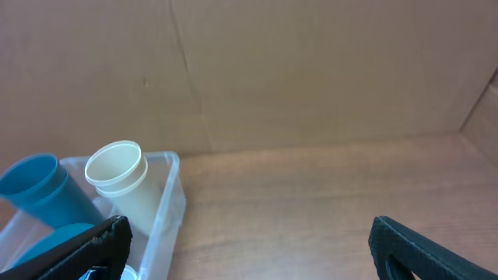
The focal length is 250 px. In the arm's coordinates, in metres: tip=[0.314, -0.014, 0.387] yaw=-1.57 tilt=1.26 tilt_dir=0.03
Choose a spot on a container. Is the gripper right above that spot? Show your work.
Container: at (151, 248)
Where the gripper would land: below the picture
Gap right in the picture ≈ -0.171 m
Gap up in the picture ≈ 0.120 m
Picture right, in the arm's axes = (cos(yaw), sin(yaw)) = (cos(-1.57), sin(-1.57)) = (0.001, -1.000)
Picture up, in the arm's axes = (-sin(yaw), cos(yaw)) = (1.000, 0.001)
Move = gap right × picture right + gap up × picture up = -0.171 × (0.001, -1.000) + 0.120 × (1.000, 0.001) = (0.120, 0.171) m
Goal = tip + move = (0.314, -0.014) + (0.120, 0.171) = (0.434, 0.157) m
Length of the move = √(0.120² + 0.171²) = 0.209 m
Lined up (within 0.02 m)? 0.209 ≥ 0.02, so no
